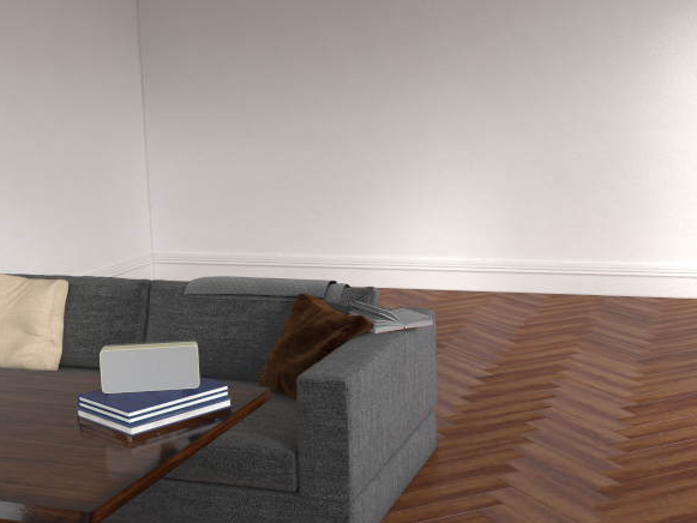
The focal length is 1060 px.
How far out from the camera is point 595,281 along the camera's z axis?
824 cm

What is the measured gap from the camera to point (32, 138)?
7732mm

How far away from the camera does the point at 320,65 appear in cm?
869

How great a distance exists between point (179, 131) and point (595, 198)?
11.6ft

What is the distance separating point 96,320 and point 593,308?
408 cm

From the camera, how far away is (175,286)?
4.89m

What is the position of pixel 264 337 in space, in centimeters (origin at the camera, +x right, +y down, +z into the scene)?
(-37, 34, 466)

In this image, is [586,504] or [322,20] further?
[322,20]

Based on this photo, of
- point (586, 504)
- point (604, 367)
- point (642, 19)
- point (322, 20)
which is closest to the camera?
point (586, 504)

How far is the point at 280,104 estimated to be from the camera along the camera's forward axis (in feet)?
29.1

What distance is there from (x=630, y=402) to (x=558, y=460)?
0.98 meters

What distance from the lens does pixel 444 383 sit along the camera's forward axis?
19.4 ft

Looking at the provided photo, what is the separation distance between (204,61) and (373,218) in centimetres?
198

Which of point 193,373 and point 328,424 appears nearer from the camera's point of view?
point 193,373

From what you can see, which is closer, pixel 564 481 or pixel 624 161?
pixel 564 481

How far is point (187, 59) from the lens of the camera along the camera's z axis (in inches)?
356

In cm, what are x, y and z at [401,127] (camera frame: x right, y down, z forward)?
(42, -107, 856)

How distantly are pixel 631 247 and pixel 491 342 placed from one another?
74.3 inches

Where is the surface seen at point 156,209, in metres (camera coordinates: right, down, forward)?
(-1.71, -0.46, 9.38)

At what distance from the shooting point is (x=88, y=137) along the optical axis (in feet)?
27.7

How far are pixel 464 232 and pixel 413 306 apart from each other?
88 centimetres

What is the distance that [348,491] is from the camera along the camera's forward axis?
3.72m

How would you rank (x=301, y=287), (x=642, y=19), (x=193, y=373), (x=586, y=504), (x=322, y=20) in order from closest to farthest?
(x=193, y=373) < (x=586, y=504) < (x=301, y=287) < (x=642, y=19) < (x=322, y=20)
